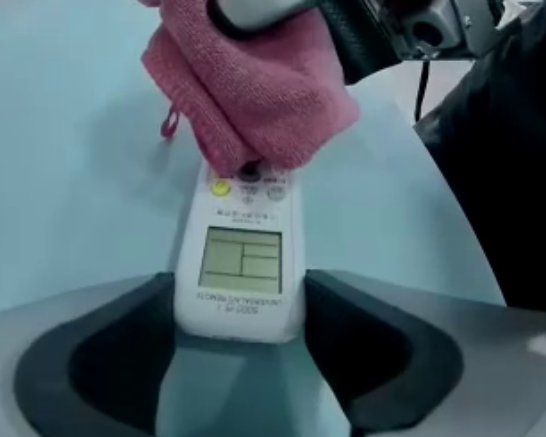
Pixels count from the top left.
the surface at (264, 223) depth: 0.109 metres.
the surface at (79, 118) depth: 0.148 metres.
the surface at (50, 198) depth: 0.118 metres.
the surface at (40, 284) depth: 0.098 metres.
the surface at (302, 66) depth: 0.091 metres.
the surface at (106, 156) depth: 0.138 metres.
